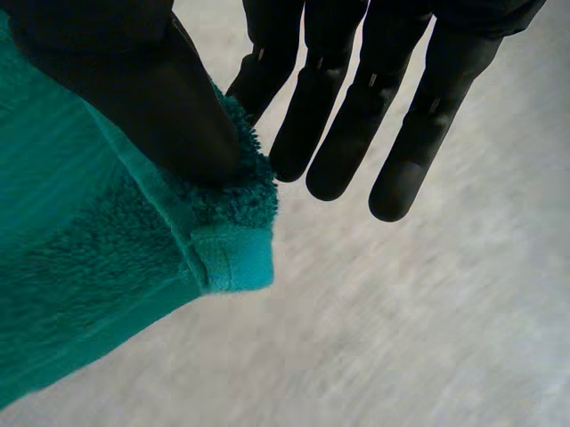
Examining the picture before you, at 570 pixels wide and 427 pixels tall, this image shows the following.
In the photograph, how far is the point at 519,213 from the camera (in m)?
0.758

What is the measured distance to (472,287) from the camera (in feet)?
2.305

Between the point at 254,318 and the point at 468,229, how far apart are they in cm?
47.1

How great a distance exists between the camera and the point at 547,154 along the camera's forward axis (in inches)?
31.36

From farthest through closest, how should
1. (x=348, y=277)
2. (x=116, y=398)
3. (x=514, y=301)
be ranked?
1. (x=514, y=301)
2. (x=348, y=277)
3. (x=116, y=398)

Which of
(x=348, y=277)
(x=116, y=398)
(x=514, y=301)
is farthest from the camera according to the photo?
(x=514, y=301)

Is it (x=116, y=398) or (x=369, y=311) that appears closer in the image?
(x=116, y=398)

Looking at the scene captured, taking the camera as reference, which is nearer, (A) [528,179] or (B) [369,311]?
(B) [369,311]

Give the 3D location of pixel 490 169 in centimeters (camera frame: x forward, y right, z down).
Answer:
(73.8, 44.1, -8.7)

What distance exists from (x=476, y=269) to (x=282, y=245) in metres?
0.419

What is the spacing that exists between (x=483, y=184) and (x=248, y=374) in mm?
595

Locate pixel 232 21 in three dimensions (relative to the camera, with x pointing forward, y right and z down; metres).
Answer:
(0.579, -0.083, -0.314)

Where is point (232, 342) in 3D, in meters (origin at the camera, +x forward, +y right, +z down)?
(0.540, -0.076, 0.205)

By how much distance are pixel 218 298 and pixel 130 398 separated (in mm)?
180

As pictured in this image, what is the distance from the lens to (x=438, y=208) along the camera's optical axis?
2.262ft

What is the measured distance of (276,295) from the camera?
22.39 inches

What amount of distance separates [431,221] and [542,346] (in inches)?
15.46

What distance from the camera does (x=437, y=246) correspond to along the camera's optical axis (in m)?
0.682

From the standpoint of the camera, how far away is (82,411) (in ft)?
1.534

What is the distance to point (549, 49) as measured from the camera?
2.692ft

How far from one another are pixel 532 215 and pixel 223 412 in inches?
29.43

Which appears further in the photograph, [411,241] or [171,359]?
[411,241]

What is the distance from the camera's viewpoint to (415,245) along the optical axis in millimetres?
665
